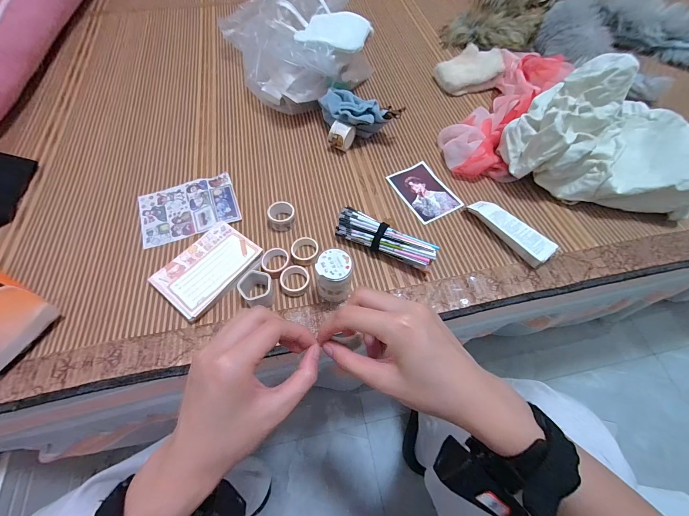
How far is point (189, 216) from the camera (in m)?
0.440
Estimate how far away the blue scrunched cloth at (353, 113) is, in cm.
50.7
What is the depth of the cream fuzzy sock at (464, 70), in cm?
59.9
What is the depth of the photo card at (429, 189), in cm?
46.6
